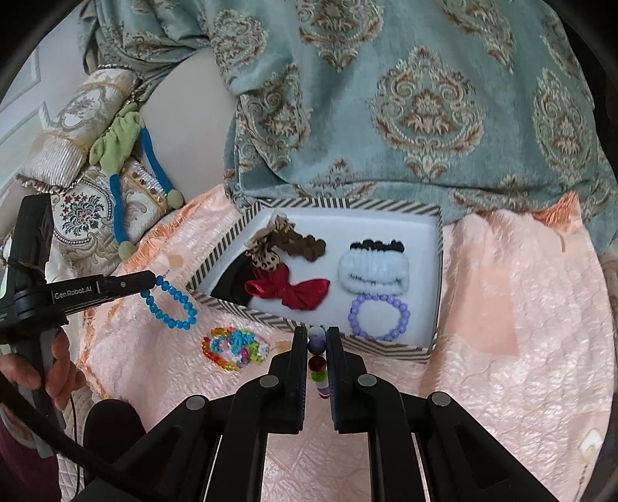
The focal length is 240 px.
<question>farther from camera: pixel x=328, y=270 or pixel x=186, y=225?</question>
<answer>pixel x=186, y=225</answer>
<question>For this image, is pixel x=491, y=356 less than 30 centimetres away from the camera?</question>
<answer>yes</answer>
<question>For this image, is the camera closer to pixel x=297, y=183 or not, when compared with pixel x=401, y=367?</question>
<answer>no</answer>
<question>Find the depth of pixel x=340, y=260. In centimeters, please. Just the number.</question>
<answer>27.3</answer>
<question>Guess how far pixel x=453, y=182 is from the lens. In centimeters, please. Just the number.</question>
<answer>34.3</answer>
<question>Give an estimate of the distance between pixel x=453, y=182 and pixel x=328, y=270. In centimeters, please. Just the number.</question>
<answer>27.7</answer>
